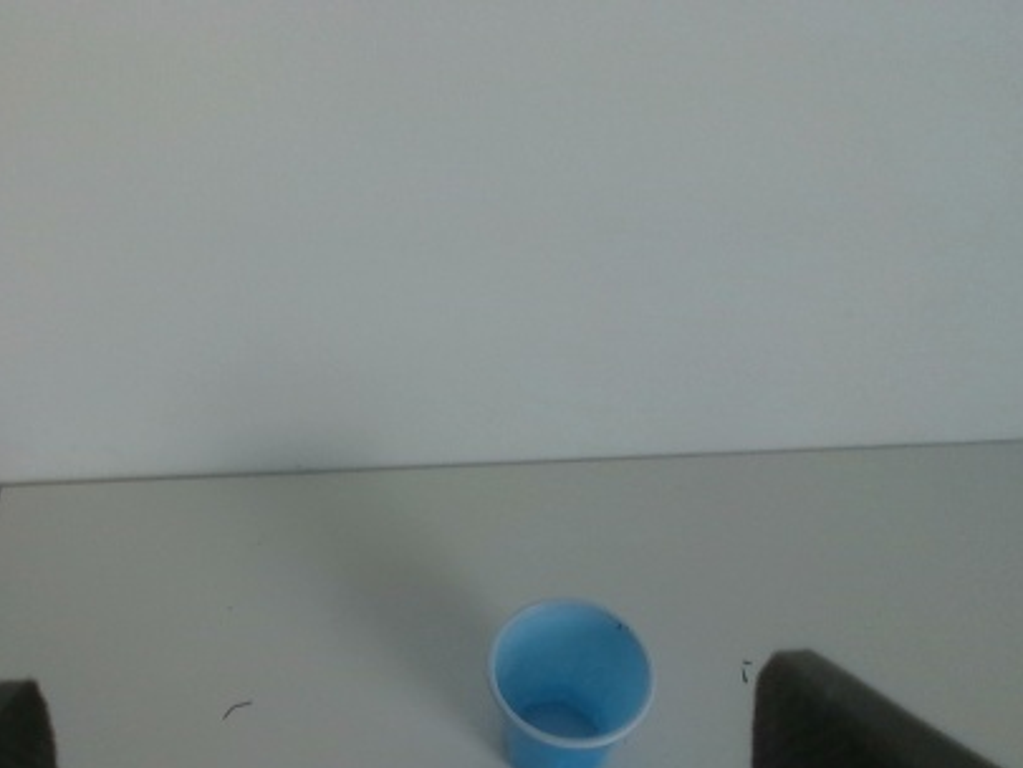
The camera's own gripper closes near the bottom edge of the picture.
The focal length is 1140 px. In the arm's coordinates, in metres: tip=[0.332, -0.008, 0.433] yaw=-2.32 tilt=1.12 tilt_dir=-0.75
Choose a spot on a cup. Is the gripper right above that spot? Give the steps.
Cup: at (569, 693)
Where the gripper would land: below the picture
Offset right in the picture: about 0.079 m
Offset up in the picture: about 0.225 m
Picture right, in the arm's axes = (cos(yaw), sin(yaw)) = (cos(-2.32), sin(-2.32)) = (-0.681, -0.732)
Picture up, in the arm's axes = (-sin(yaw), cos(yaw)) = (0.732, -0.681)
Move = offset right * picture right + offset up * picture up = 0.079 * (-0.681, -0.732) + 0.225 * (0.732, -0.681) = (0.111, -0.211) m
New position = tip + move = (0.332, -0.008) + (0.111, -0.211) = (0.443, -0.219) m
Length of the move = sqrt(0.111^2 + (-0.211)^2) = 0.238 m
Lined up (within 0.02 m)? 0.238 >= 0.02, so no
